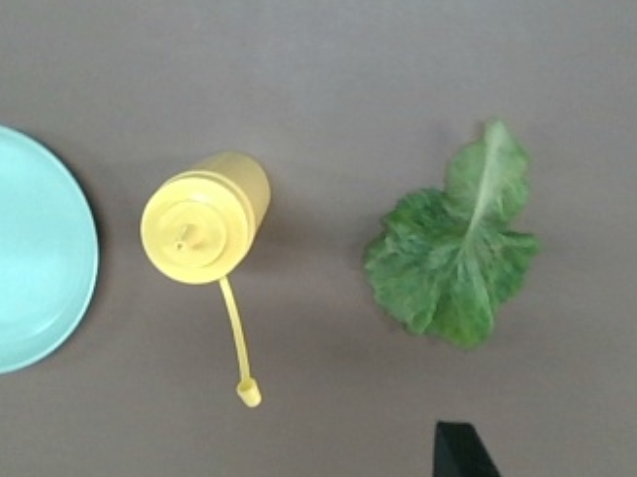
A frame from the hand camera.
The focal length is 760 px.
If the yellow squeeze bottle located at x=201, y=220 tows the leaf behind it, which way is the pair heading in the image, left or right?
Left

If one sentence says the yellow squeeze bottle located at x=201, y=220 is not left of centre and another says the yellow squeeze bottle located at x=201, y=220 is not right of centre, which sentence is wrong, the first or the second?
The first

